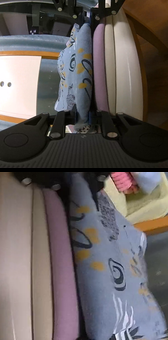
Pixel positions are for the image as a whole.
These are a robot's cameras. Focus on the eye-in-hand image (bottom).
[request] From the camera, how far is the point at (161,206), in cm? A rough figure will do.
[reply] roughly 64 cm
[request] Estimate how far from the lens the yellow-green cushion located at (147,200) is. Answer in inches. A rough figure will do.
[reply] roughly 26 in
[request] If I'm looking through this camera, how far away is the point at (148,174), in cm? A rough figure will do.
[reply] roughly 61 cm
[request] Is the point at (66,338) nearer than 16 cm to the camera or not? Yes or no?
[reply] yes
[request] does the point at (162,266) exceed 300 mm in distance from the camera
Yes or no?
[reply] yes
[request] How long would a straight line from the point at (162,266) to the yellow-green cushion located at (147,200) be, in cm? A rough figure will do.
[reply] roughly 22 cm
